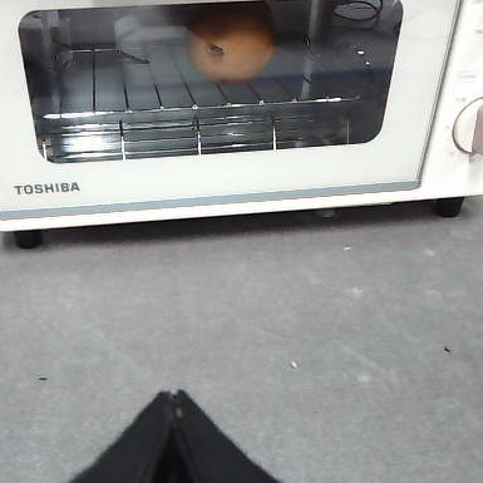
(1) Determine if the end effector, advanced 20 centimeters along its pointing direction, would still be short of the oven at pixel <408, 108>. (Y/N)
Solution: Y.
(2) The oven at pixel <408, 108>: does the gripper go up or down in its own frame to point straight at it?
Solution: up
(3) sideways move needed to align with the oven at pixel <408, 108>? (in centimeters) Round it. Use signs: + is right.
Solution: 15
